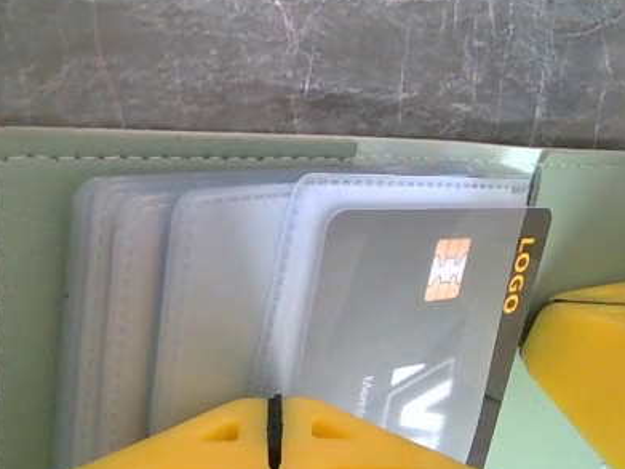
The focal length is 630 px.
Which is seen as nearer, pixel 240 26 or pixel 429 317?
pixel 240 26

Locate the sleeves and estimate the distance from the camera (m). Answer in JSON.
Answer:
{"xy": [222, 308], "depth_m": 0.089}

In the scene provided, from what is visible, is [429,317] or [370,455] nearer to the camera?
[370,455]

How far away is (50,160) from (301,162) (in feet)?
0.126

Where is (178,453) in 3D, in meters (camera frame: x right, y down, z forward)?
(-0.016, 0.025, 0.074)

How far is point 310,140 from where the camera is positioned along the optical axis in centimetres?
9.9

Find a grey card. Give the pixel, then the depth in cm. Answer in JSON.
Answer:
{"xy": [425, 316], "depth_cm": 11.1}

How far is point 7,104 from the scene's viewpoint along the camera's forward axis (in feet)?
0.239

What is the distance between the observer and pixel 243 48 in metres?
0.088

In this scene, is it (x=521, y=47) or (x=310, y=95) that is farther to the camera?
(x=521, y=47)

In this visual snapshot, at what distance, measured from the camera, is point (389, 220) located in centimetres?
10.2

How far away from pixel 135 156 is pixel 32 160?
0.013 m

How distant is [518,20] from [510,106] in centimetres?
1.6

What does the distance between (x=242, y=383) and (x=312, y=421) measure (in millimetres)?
16

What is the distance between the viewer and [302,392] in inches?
4.02

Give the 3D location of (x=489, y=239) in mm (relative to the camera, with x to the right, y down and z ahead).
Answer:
(32, 1, 117)

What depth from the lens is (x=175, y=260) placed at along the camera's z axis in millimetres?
83

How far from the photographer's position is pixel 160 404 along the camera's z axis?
0.088 metres

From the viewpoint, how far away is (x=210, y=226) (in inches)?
3.33
